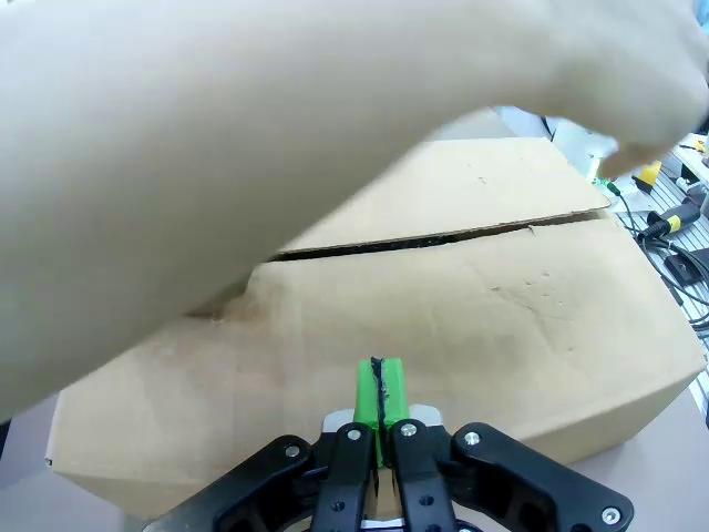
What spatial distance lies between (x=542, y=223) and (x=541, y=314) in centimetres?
8.0

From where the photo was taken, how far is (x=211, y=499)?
8.0cm

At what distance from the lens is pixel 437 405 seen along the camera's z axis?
162 millimetres

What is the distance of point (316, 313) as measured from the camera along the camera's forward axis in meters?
0.200

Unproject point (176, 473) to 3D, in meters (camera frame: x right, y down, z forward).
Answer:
(-0.073, 0.085, 0.141)

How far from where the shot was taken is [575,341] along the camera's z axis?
6.97 inches

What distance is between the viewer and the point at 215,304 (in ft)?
0.673

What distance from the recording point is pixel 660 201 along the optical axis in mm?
672

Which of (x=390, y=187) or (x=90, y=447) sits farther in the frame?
(x=390, y=187)

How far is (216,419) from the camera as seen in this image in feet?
0.523

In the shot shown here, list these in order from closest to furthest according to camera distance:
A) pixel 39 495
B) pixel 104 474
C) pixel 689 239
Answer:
pixel 104 474 < pixel 39 495 < pixel 689 239

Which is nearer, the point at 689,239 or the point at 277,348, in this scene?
the point at 277,348

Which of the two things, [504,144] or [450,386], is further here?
[504,144]

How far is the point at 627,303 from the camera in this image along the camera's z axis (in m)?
0.191

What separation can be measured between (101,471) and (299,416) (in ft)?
0.318

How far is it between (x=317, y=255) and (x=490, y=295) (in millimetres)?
102

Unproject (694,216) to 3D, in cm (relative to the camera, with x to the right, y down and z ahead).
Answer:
(68.1, -10.8, 58.3)

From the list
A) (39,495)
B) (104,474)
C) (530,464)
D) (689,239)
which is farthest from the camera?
(689,239)

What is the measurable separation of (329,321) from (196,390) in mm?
72

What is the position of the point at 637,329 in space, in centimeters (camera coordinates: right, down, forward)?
(15.5, 3.2, 17.7)

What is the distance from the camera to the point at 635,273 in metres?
0.206

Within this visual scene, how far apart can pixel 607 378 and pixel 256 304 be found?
7.16 inches

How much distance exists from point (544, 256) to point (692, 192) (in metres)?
0.840
